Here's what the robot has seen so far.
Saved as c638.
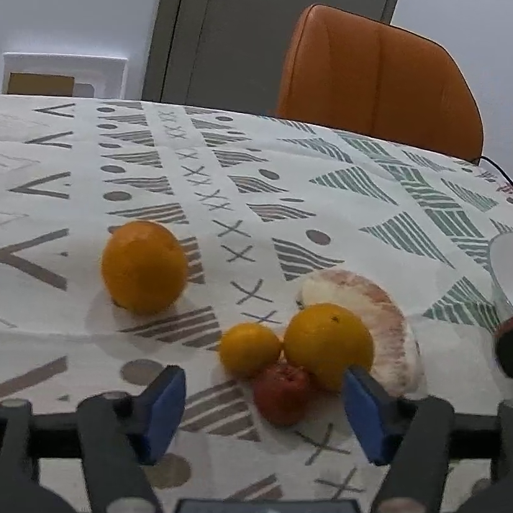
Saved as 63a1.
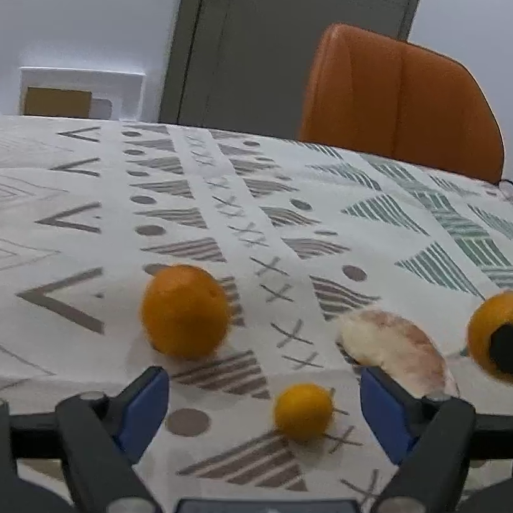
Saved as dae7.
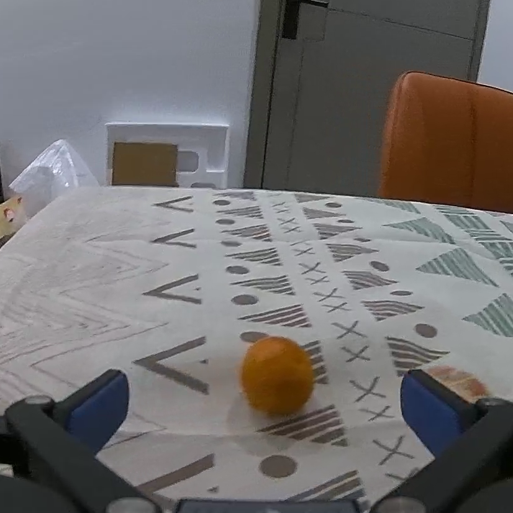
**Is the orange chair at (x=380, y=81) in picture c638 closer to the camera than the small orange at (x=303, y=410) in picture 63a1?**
Nope

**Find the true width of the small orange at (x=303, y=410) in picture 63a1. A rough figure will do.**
1 in

